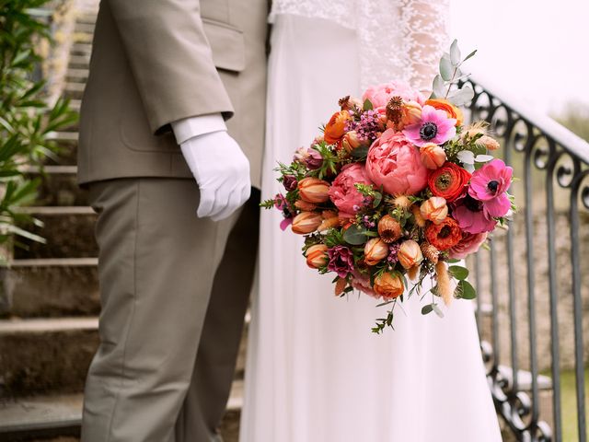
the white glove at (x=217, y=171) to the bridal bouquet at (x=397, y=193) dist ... 1 ft
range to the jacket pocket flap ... 5 ft
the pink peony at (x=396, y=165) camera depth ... 4 ft
